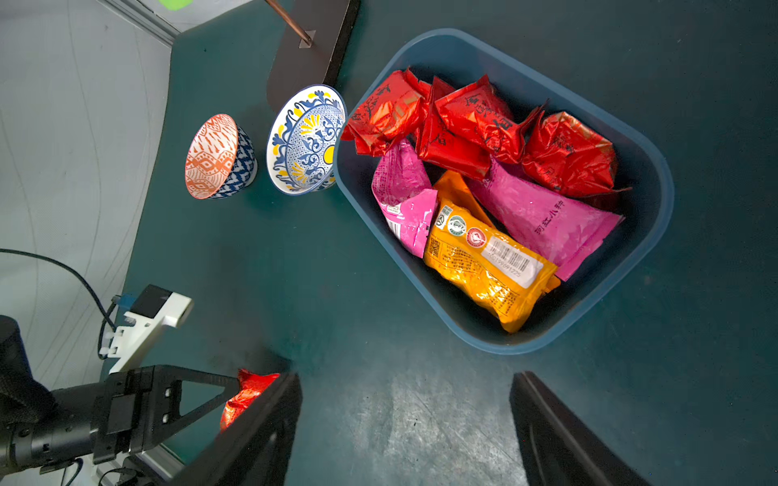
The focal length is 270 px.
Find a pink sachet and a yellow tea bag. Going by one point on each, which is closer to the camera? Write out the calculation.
Pink sachet: at (406, 196), depth ≈ 24.8 cm
Yellow tea bag: at (503, 276), depth ≈ 19.3 cm
Depths: 19.3 < 24.8
Closer to the camera: yellow tea bag
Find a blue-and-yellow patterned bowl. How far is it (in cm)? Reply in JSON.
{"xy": [312, 117], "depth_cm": 34.1}
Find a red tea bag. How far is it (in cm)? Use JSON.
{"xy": [474, 114], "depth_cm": 21.4}
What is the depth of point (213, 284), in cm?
42.3
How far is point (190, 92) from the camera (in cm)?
56.5
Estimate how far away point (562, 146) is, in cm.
19.8
